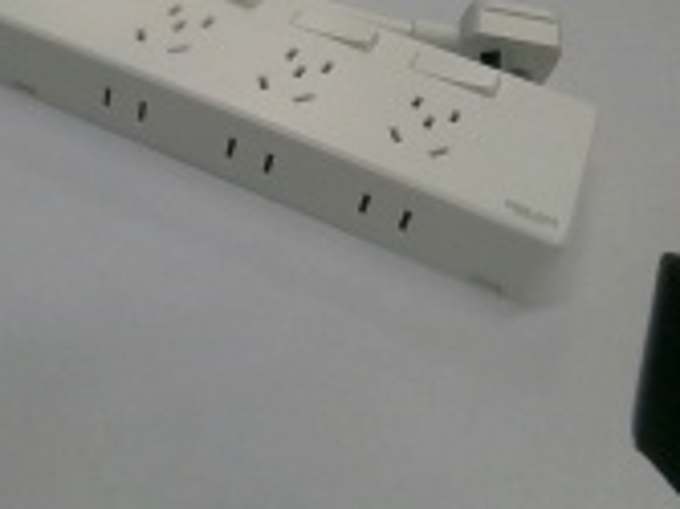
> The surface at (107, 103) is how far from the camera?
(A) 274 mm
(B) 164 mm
A
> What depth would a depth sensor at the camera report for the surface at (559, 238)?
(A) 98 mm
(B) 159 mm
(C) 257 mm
C
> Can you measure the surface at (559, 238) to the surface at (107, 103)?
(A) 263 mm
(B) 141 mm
B
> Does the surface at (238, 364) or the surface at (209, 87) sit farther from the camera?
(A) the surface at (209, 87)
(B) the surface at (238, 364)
A
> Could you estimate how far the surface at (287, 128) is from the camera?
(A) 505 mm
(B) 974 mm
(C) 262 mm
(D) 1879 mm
C
